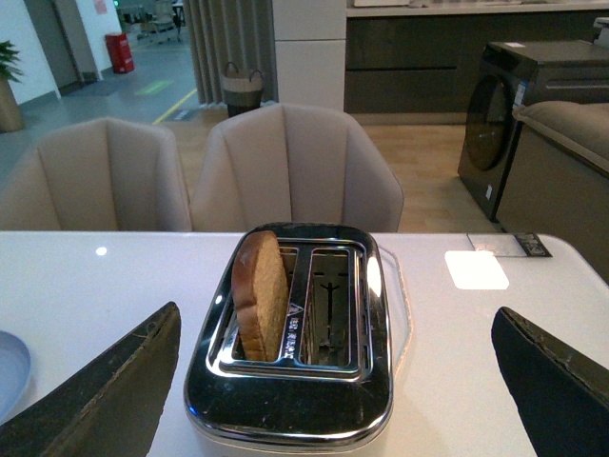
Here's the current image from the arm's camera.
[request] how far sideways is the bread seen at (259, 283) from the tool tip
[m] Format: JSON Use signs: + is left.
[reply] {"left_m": 0.044}
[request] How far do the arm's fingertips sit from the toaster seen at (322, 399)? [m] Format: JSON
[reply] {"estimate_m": 0.171}
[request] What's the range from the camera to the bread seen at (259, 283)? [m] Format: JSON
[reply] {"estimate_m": 0.301}
